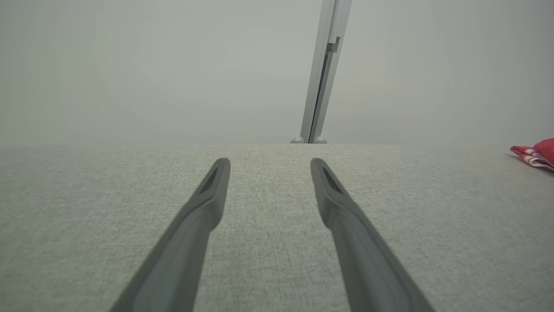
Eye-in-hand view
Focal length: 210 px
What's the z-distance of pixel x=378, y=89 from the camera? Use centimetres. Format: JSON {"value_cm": 58.3}
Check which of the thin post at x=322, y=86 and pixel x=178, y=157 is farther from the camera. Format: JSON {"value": "thin post at x=322, y=86"}
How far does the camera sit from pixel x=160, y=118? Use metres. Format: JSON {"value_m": 0.525}
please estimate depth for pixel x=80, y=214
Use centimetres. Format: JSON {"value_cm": 14.6}
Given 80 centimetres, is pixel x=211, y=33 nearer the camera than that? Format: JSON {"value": true}
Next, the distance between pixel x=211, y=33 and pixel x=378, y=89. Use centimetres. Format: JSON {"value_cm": 44.9}
